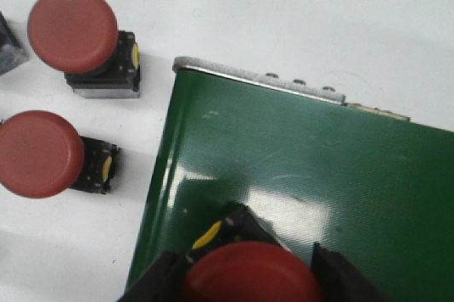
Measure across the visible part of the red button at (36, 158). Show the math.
Physical size: about 3.7 cm
Opposite edges: (36, 110), (36, 197)
Apparent size = 197 - 110 = 87 px
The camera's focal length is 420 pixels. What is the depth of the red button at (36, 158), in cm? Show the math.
Depth = focal length * physical size / apparent size = 420 * 3.7 / 87 = 17.9 cm
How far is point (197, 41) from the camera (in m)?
0.26
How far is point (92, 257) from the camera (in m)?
0.25
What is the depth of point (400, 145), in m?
0.20
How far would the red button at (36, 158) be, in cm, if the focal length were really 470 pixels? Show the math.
Depth = focal length * physical size / apparent size = 470 * 3.7 / 87 = 20.0 cm
